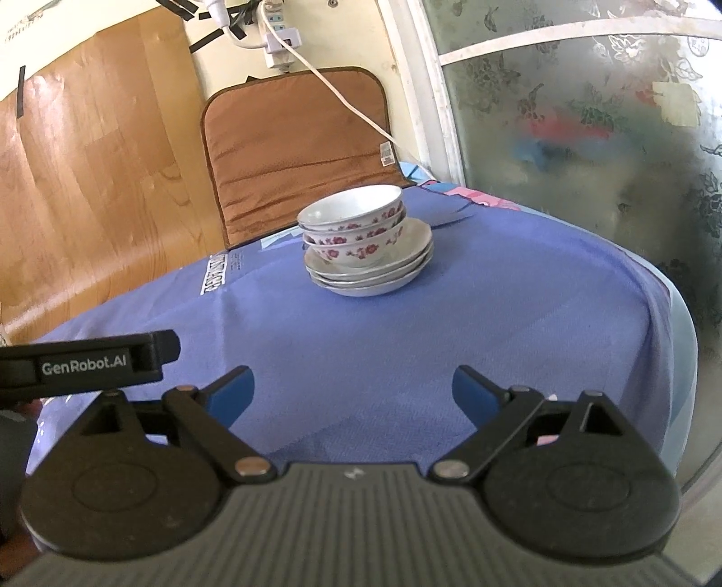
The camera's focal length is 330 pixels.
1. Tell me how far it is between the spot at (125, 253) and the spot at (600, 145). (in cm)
That's roughly 85.1 centimetres.
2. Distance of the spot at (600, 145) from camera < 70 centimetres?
yes
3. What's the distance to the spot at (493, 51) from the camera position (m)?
Estimated at 0.421 metres.
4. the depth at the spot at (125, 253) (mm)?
580 millimetres from the camera.
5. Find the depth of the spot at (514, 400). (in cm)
The spot at (514, 400) sits about 8.1 centimetres away.
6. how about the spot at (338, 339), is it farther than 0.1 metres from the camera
yes
